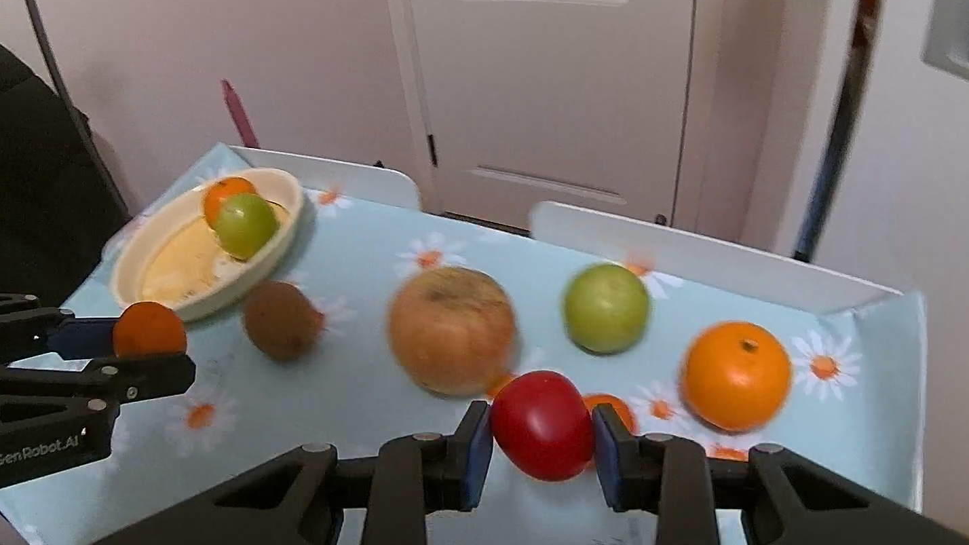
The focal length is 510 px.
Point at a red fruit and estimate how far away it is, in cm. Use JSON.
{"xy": [543, 424], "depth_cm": 12.8}
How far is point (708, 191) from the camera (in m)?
1.226
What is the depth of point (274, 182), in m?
0.424
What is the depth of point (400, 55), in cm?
130.0
